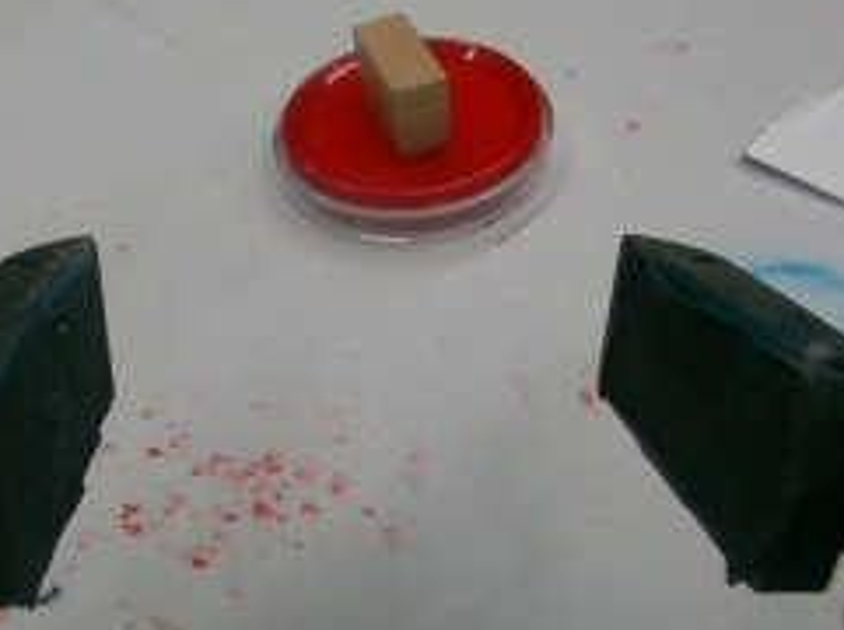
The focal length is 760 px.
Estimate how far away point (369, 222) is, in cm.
20.6
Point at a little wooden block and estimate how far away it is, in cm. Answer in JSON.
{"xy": [400, 82], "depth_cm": 19.2}
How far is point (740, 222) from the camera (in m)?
0.196
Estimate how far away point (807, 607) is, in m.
0.137
